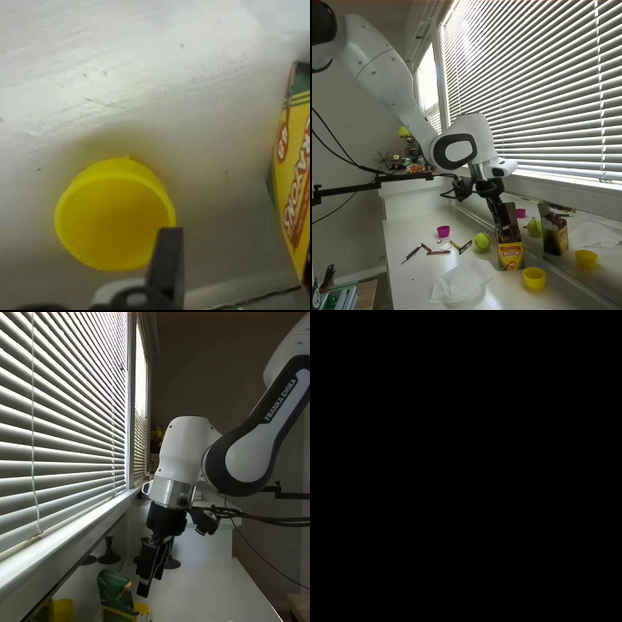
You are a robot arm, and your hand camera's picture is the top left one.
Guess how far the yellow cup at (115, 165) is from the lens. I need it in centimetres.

around 28.0 centimetres

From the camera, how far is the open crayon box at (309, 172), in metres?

around 0.227 metres

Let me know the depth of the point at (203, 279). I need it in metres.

around 0.344 metres

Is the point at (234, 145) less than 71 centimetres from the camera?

yes

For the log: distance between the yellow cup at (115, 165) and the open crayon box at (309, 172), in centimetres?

around 10.1 centimetres

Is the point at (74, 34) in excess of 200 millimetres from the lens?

yes

